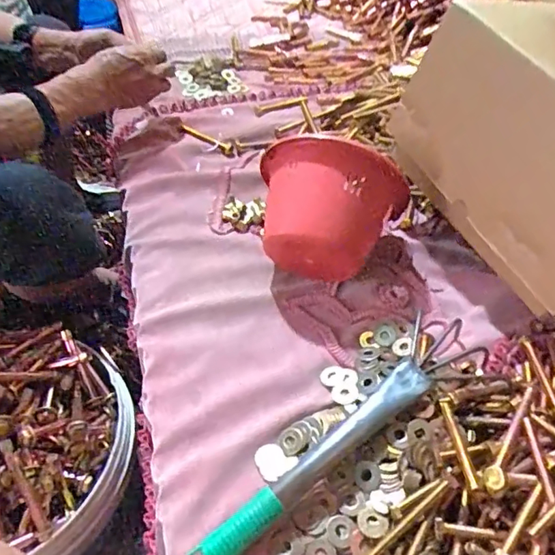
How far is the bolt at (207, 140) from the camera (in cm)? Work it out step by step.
Edge pixels: (181, 126), (234, 152)
Real size ≈ 9.4 cm
Apparent size = √((234 - 181)² + (152 - 126)²) = 59 px
Focal length ≈ 510 px
Depth = focal length · real size / apparent size = 510 · 9.4 / 59 = 81.3 cm
